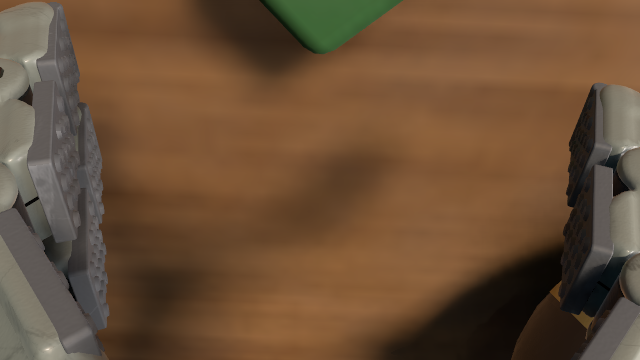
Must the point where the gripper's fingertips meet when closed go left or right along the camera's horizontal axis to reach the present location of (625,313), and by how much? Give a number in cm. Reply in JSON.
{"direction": "right", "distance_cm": 4.3}

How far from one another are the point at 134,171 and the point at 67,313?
0.23 metres

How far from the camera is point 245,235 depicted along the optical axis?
31.9 cm

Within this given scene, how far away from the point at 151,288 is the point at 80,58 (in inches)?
6.02

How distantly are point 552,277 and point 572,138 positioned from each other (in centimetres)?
21.0

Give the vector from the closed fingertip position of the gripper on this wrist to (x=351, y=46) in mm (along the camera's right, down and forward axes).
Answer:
(10, -35, 98)

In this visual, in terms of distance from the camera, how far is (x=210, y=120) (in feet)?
0.88

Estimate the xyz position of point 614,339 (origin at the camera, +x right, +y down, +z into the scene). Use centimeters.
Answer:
(4.2, 2.3, 8.6)

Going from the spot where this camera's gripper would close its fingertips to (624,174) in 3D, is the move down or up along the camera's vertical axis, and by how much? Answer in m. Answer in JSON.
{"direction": "down", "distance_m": 0.018}

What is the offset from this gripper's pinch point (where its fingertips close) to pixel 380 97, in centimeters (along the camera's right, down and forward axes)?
(2.3, -1.7, 11.4)

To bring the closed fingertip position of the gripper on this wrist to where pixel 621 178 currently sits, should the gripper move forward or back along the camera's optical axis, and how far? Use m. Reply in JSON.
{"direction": "back", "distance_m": 0.029}

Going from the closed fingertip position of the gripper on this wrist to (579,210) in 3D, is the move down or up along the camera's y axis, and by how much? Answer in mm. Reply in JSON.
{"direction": "down", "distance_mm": 25}

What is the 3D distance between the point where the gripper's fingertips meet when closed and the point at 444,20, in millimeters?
109

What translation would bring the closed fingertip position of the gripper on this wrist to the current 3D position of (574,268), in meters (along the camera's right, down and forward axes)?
(0.043, 0.035, -0.036)

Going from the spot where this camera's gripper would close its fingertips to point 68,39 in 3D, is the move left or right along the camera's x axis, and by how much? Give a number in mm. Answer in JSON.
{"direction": "left", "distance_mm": 57}

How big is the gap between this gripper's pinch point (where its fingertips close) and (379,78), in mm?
112

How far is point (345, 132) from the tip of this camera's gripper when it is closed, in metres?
0.13

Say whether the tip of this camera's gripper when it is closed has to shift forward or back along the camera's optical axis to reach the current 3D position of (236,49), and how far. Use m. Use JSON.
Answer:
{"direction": "forward", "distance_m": 0.100}

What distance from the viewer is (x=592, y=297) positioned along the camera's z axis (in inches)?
4.26

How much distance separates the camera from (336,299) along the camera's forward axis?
0.35 metres
